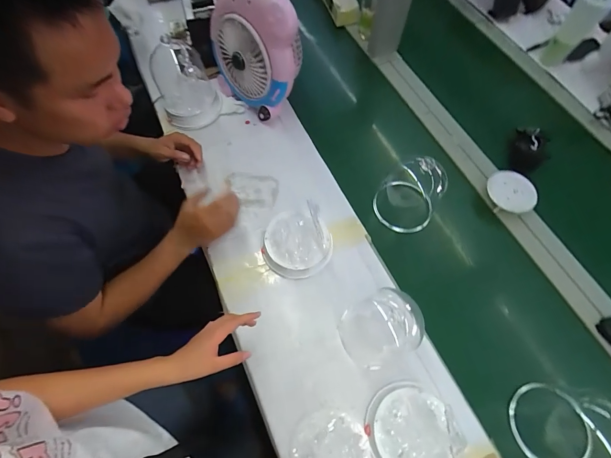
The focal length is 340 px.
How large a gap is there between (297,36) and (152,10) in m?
0.915

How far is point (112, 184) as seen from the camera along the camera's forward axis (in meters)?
0.647

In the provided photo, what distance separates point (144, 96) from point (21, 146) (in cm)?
74.6

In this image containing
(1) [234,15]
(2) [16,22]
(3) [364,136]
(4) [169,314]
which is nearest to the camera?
(2) [16,22]

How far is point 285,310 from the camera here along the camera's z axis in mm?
680

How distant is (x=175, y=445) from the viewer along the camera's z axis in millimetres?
507

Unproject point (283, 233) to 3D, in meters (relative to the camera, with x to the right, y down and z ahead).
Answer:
(-0.047, 0.009, 0.700)

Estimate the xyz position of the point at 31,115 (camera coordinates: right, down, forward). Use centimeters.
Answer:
(-36.5, -15.1, 43.1)

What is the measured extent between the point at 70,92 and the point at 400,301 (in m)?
0.567

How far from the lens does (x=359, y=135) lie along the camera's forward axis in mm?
1413

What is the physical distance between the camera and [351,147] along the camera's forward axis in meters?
1.459

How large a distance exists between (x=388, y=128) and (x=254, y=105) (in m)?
0.691

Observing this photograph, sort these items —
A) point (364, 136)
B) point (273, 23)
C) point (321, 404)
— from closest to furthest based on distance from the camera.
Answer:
point (321, 404) → point (273, 23) → point (364, 136)

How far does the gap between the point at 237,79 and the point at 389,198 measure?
0.468m

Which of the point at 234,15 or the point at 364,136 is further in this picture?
the point at 364,136

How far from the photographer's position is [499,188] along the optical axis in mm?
769

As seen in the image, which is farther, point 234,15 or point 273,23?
point 234,15

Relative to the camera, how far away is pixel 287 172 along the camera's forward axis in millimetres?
852

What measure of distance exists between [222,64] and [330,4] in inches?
16.71

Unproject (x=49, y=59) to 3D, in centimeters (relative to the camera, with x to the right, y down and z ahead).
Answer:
(-28.7, -19.0, 36.3)

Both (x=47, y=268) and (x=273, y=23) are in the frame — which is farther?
(x=273, y=23)

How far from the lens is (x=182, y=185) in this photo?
811 mm

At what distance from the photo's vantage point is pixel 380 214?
794 millimetres
